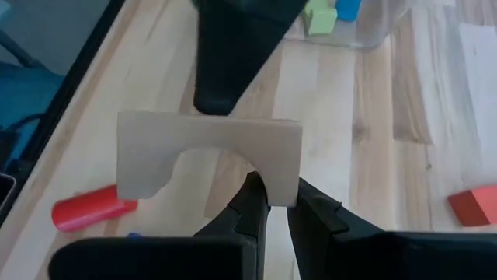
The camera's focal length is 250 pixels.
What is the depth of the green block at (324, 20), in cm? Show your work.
Actual size ~ 3.6 cm
Edges: (306, 22), (335, 20)
Size in pixels = sqrt((335 - 306)**2 + (22 - 20)**2) = 29 px
Distance from the camera = focal length * actual size / size in pixels = 250 * 3.6 / 29 = 31.0 cm
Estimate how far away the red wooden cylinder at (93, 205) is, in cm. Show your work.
Actual size ~ 2.6 cm
Edges: (89, 192), (98, 221)
Size in pixels = sqrt((98 - 89)**2 + (221 - 192)**2) = 30 px
Distance from the camera = focal length * actual size / size in pixels = 250 * 2.6 / 30 = 21.7 cm
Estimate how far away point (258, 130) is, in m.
0.082
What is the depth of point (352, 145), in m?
0.263
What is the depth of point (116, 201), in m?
0.218
